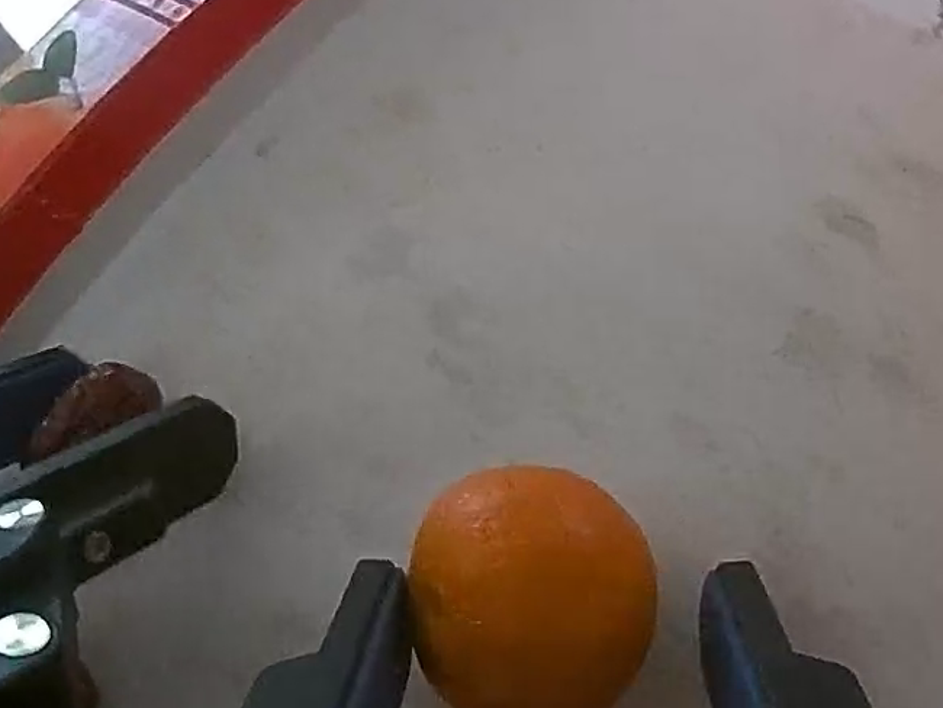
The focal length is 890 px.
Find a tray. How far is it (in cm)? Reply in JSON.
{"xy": [788, 190], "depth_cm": 15.8}
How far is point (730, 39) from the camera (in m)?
0.178
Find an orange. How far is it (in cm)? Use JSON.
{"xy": [531, 578], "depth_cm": 10.4}
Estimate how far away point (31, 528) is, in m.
0.097
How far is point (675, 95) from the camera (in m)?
0.173
